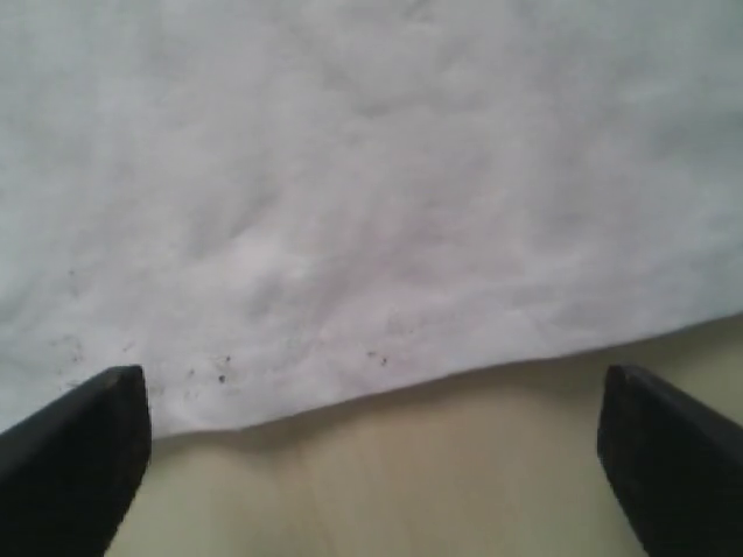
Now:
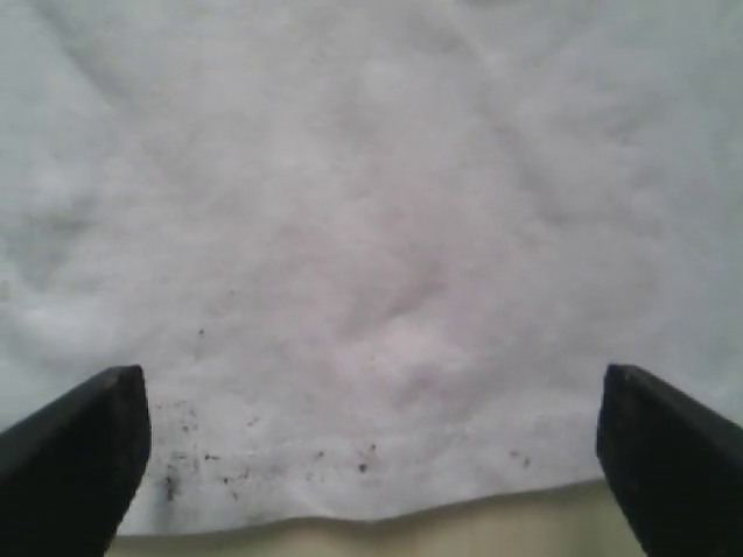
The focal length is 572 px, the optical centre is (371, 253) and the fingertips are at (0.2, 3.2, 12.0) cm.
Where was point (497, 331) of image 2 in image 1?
[335, 232]
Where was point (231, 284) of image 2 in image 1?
[89, 226]
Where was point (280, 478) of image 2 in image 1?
[159, 398]
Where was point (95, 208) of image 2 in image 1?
out of view
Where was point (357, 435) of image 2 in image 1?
[216, 349]
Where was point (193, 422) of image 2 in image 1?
[79, 353]
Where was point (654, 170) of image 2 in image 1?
[463, 40]
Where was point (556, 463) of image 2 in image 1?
[413, 359]
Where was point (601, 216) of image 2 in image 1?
[416, 99]
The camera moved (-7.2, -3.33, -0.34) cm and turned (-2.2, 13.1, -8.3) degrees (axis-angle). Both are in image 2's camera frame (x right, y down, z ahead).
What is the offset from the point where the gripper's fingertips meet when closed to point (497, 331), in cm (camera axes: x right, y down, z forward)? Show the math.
In image 1: (335, 232)
Lens distortion: small
Without the rotation = (335, 232) rotated by (2.2, -13.1, 8.3) degrees = (205, 194)
Shift in x = 205 − 497 = -292 px
Pixels from centre = 205 − 371 = -166 px
Depth = (focal length × move right − pixels from centre × move ahead) / shift = (572 × (-7.2) − (-166) × (-0.34)) / (-292) = (-4118.4 − 56.44) / (-292) = -4174.84 / (-292) = 14.3 cm
Right of the camera = (x − centre x) × depth / focal length = (497 − 371) × 14.3 / 572 = 3.2 cm
Down from the camera = (y − centre y) × depth / focal length = (331 − 253) × 14.3 / 572 = 2.0 cm
From the fingertips = (right, down, depth) − fingertips = (3.2, 2.0, 14.3) − (0.2, 3.2, 12.0) = (3.0, -1.2, 2.3) cm
Between the fingers? no
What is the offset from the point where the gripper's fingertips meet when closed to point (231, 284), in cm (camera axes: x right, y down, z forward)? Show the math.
In image 1: (89, 226)
Lens distortion: small
Without the rotation = (89, 226) rotated by (2.2, -13.1, 8.3) degrees = (-89, 140)
Shift in x = -89 − 231 = -320 px
Pixels from centre = -89 − 371 = -460 px
Depth = (focal length × move right − pixels from centre × move ahead) / shift = (572 × (-7.2) − (-460) × (-0.34)) / (-320) = (-4118.4 − 156.4) / (-320) = -4274.8 / (-320) = 13.4 cm
Right of the camera = (x − centre x) × depth / focal length = (231 − 371) × 13.4 / 572 = -3.3 cm
Down from the camera = (y − centre y) × depth / focal length = (284 − 253) × 13.4 / 572 = 0.7 cm
From the fingertips = (right, down, depth) − fingertips = (-3.3, 0.7, 13.4) − (0.2, 3.2, 12.0) = (-3.5, -2.5, 1.4) cm
Between the fingers? no
